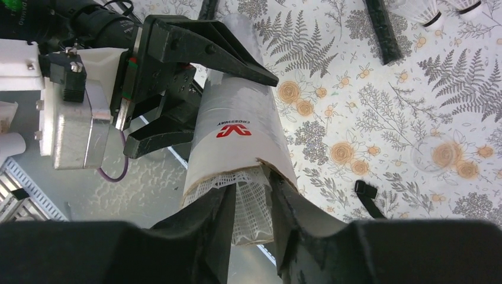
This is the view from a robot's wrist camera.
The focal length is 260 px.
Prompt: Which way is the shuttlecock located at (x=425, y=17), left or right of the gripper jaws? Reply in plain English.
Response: The shuttlecock located at (x=425, y=17) lies to the gripper's right.

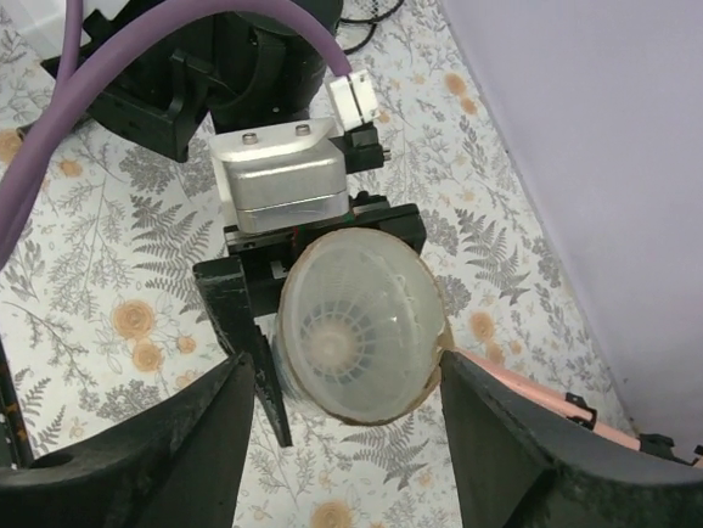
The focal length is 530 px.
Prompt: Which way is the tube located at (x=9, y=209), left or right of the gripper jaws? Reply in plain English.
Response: The tube located at (x=9, y=209) lies to the gripper's left.

